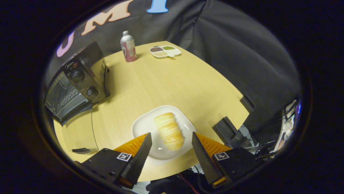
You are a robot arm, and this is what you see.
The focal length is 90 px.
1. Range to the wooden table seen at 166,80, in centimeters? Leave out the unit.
29.7
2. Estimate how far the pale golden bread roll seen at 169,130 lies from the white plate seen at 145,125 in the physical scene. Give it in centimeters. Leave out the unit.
6.4
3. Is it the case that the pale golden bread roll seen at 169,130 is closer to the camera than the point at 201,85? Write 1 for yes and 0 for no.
1
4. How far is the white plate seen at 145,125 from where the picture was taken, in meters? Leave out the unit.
0.204
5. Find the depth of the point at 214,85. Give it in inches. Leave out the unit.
11.5
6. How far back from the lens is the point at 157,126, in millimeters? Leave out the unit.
200
